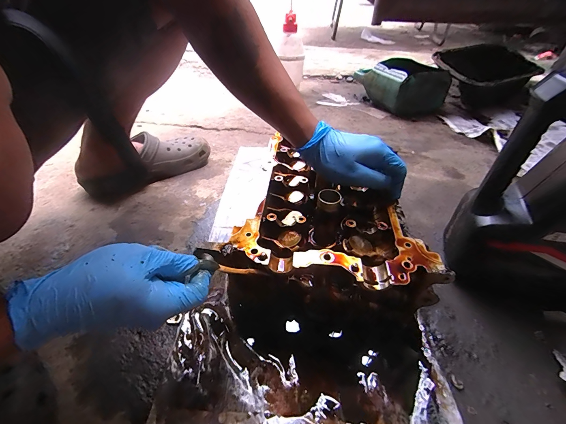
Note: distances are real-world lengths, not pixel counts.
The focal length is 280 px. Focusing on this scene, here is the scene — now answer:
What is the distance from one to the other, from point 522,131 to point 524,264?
16.7cm

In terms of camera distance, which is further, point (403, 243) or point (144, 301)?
point (403, 243)

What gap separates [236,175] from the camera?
0.615 m

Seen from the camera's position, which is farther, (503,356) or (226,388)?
(503,356)

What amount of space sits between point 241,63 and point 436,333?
1.351 feet

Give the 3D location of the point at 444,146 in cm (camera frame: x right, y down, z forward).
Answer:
(40.0, -16.4, 70.5)

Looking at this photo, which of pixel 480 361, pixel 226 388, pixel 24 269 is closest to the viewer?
pixel 226 388

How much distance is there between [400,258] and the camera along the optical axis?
12.10 inches

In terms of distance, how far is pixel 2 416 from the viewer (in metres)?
0.248

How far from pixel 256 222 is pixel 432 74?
83.2 centimetres

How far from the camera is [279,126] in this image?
346 mm

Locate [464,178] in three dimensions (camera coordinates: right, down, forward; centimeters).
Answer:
(38.6, -7.3, 60.8)

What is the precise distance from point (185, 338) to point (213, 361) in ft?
0.155

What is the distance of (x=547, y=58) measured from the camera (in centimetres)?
130.4

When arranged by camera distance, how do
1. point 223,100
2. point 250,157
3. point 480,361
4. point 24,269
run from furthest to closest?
point 223,100, point 250,157, point 24,269, point 480,361

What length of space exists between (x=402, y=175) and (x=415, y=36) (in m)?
2.173

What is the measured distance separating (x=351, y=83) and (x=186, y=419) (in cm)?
118.8

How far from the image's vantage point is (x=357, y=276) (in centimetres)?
28.9

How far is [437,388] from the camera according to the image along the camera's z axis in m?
0.309

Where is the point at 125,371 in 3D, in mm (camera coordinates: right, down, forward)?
(-183, 185, 320)

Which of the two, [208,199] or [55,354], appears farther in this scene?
[208,199]

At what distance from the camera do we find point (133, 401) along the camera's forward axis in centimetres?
29.8

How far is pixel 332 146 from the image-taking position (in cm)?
33.3
